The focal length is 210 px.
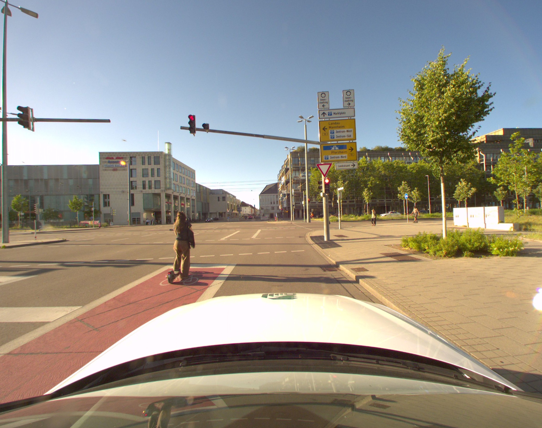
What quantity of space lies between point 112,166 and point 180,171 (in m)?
19.3

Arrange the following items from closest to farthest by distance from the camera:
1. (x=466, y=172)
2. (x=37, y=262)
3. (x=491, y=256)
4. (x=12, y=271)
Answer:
1. (x=491, y=256)
2. (x=12, y=271)
3. (x=37, y=262)
4. (x=466, y=172)

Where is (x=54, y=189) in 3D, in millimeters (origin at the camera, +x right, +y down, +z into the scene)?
(-60499, -6847, 60987)

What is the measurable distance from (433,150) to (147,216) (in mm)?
71408

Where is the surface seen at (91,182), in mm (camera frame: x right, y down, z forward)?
(-50850, -8782, 61513)

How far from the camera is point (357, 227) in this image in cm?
1902

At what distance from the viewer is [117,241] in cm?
1362

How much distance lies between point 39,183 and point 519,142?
3758 inches

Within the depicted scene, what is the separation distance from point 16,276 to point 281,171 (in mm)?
74123

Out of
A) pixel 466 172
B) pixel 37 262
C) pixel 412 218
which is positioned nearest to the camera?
pixel 37 262

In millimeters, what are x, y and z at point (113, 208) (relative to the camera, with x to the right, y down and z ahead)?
(-44774, -1409, 61562)

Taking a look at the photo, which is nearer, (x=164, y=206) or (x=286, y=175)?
(x=164, y=206)

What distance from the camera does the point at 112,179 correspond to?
6160 cm

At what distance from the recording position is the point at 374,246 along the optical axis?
8237 mm

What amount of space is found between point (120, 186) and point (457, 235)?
242 feet

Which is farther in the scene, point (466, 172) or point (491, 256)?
point (466, 172)

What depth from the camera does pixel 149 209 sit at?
6264 cm

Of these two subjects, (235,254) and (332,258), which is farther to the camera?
(235,254)

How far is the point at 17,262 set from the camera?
7.29 meters

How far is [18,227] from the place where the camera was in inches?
1615

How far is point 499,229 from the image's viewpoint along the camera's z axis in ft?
41.4

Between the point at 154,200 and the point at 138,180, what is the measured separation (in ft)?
22.7

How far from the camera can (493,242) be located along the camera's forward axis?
19.5 feet
